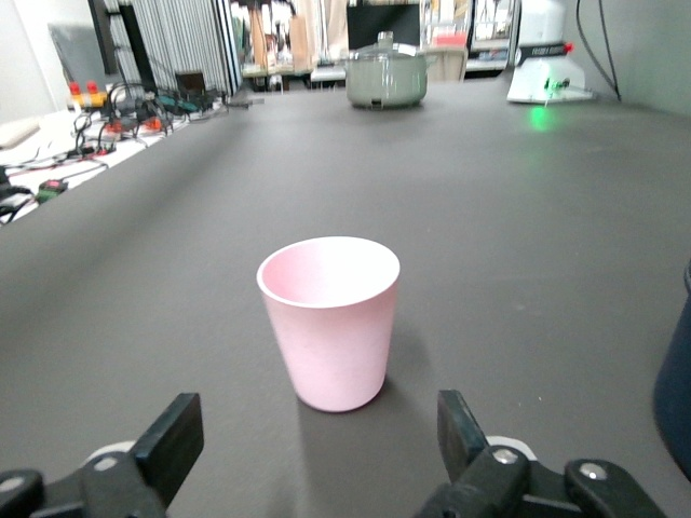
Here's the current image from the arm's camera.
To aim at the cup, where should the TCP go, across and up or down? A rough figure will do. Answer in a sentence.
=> Shift 1 mm right and 32 mm up.
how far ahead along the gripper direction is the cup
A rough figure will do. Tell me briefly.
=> 36 mm forward.
